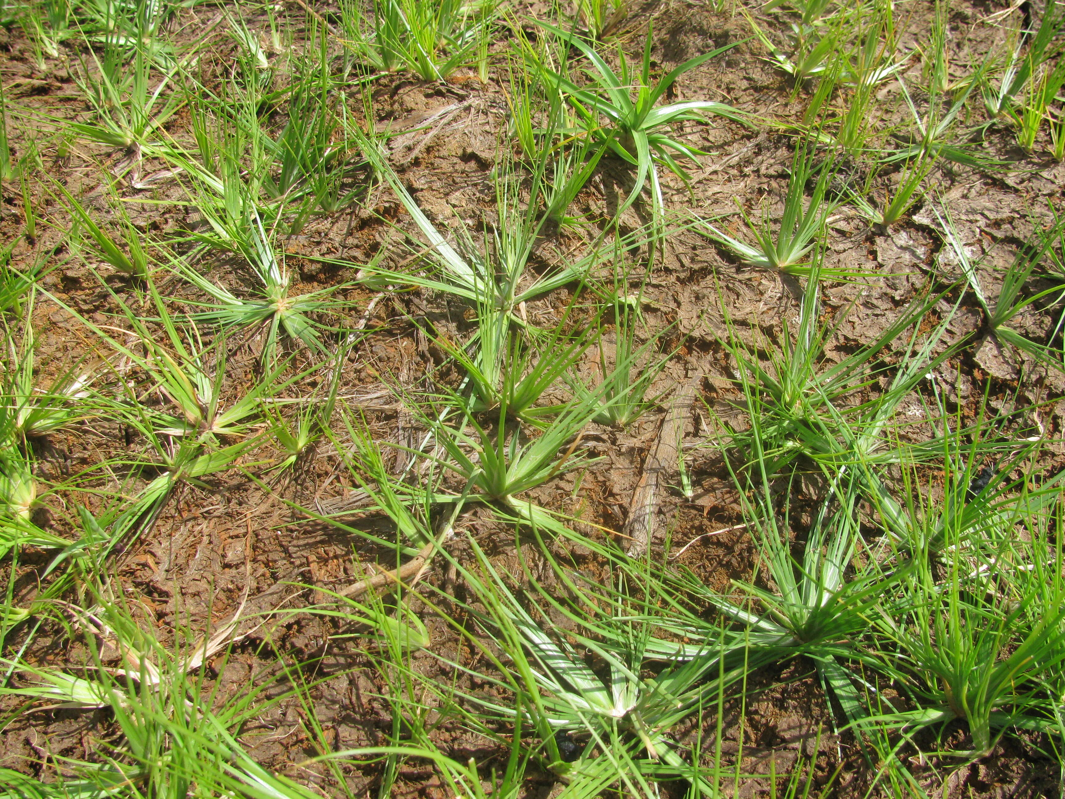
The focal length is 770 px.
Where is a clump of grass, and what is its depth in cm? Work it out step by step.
Pixel: (630, 114)
Edge pixels: (539, 22), (696, 159)
Size in pixels = √((696 − 539)² + (159 − 22)²) = 208 px
Actual size ≈ 19.0 cm
Depth = focal length × actual size ÷ size in pixels = 770 × 19.0 ÷ 208 = 70.3 cm
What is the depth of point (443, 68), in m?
0.753
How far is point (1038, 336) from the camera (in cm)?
65.5
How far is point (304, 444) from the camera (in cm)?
60.1
